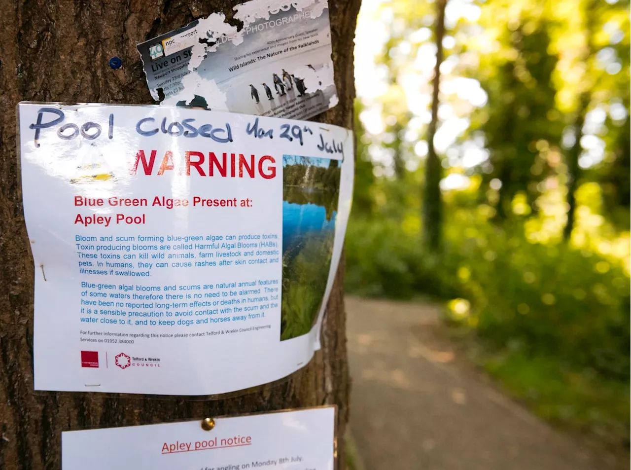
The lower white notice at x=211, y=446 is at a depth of 18.5 inches.
